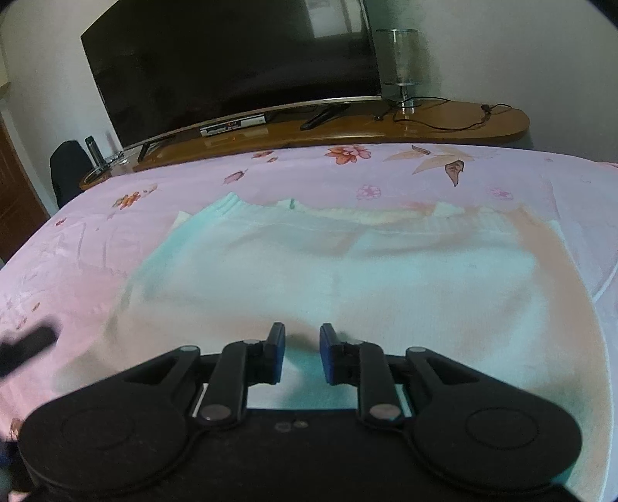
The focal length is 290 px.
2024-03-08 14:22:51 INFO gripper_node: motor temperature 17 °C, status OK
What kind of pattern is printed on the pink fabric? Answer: Flowers and leaves
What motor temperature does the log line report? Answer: The log line reports a motor temperature of 17 °C.
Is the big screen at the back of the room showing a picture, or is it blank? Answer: It is blank
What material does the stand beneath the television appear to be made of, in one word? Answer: Wood
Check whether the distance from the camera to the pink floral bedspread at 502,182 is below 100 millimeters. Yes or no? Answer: no
